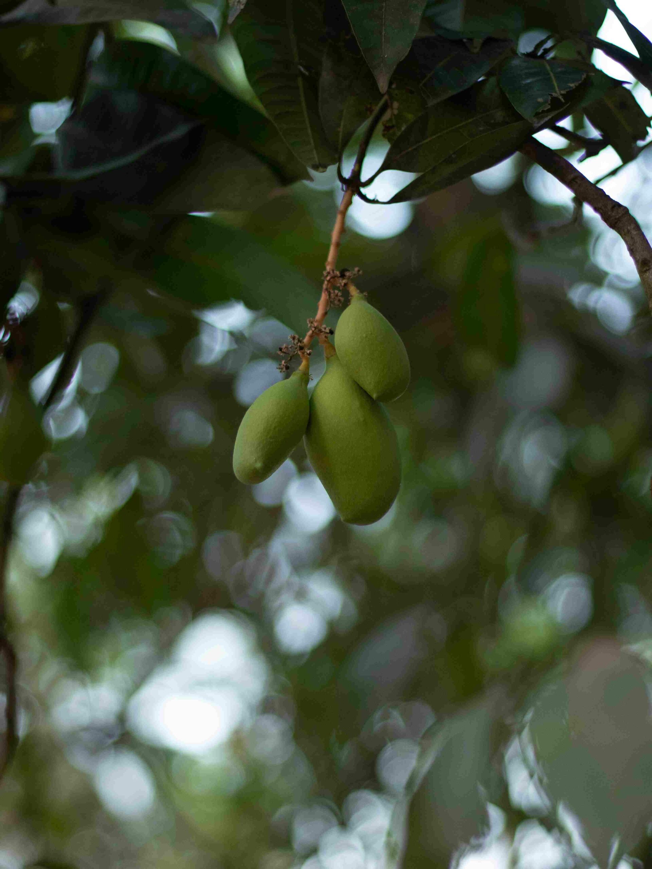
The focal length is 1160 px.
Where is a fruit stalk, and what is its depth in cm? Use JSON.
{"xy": [339, 224], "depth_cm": 56.4}
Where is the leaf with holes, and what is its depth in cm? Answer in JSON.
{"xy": [538, 84], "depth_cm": 53.7}
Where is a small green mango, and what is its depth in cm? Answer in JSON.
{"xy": [351, 446], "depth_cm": 51.9}
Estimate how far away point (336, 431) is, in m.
0.52
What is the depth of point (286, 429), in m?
0.52
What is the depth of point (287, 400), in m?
0.52
